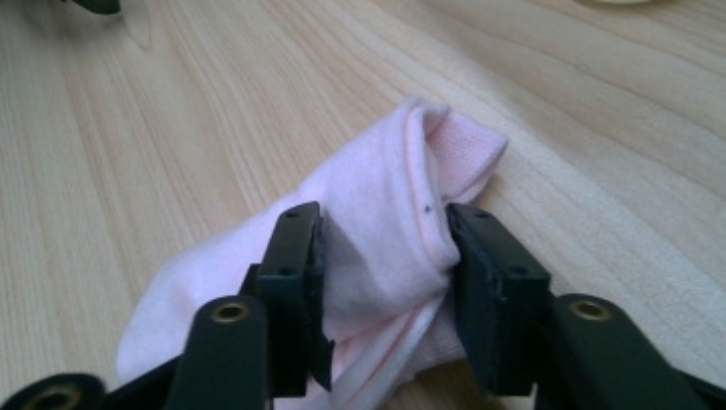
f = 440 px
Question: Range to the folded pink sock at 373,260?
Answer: The folded pink sock at 373,260 sits 8.7 centimetres from the camera.

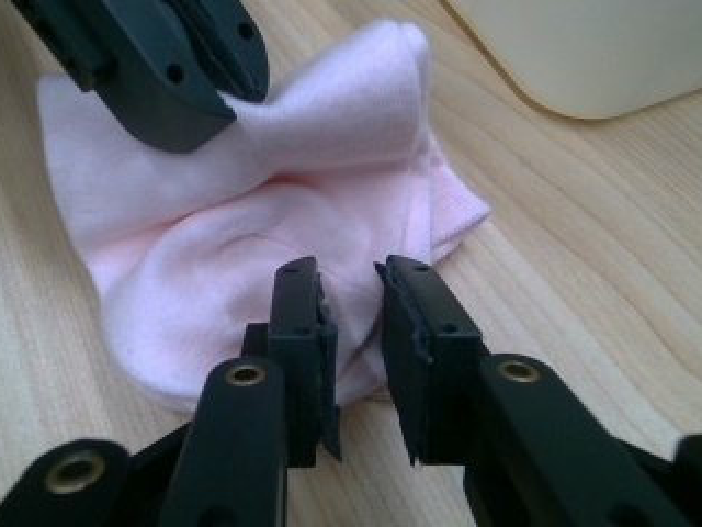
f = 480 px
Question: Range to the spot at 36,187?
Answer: The spot at 36,187 sits 12.8 centimetres from the camera.

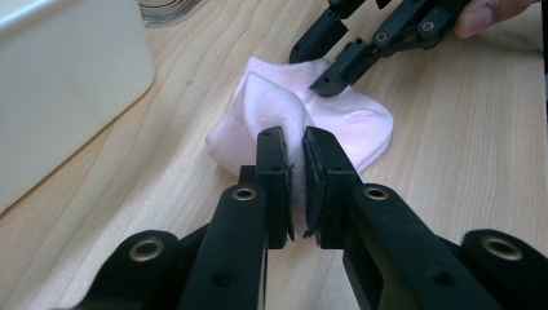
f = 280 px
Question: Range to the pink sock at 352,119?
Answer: The pink sock at 352,119 sits 17.2 centimetres from the camera.

